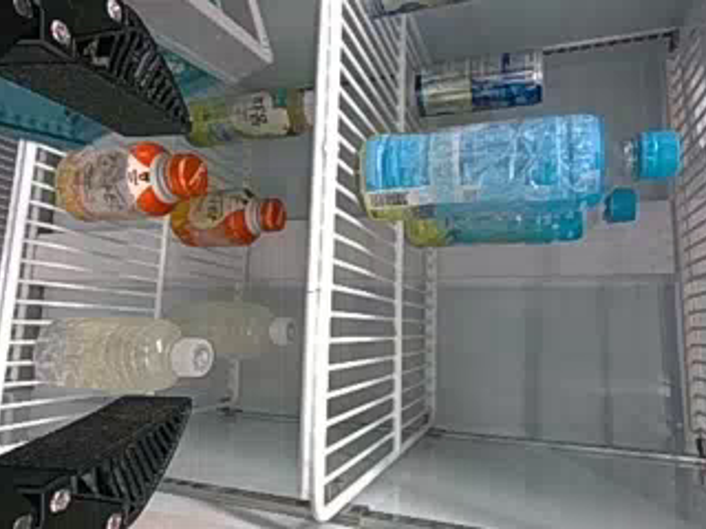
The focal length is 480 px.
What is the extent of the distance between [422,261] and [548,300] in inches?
6.21

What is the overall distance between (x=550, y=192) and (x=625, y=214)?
0.15 m

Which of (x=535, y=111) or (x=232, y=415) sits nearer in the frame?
(x=535, y=111)

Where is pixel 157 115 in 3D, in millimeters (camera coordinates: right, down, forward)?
(-65, -49, 160)

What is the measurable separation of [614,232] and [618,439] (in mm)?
234

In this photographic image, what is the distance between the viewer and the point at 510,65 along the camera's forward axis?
45.5cm

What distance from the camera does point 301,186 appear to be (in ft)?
2.26

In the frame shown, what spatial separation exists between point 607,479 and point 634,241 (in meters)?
0.27

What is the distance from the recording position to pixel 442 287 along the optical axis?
2.001 ft

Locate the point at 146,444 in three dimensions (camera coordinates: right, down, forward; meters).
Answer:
(-0.062, 0.054, 0.144)

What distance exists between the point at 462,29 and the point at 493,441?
18.63 inches

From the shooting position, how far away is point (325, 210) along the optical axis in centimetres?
29.3

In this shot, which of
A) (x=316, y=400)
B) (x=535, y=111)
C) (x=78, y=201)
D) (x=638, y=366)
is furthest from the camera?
(x=535, y=111)

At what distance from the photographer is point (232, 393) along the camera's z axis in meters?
0.68

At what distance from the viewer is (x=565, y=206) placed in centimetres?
31.1

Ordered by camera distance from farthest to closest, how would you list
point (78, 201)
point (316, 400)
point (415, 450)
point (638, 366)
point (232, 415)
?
point (232, 415) → point (638, 366) → point (415, 450) → point (78, 201) → point (316, 400)

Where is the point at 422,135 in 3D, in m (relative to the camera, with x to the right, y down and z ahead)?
(0.049, -0.090, 0.334)

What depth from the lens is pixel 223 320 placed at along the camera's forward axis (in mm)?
514

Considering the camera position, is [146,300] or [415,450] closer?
[415,450]

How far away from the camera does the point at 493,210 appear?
33.0cm

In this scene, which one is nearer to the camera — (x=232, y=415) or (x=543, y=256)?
(x=543, y=256)

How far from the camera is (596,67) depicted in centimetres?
57.5

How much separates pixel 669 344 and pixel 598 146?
1.135ft
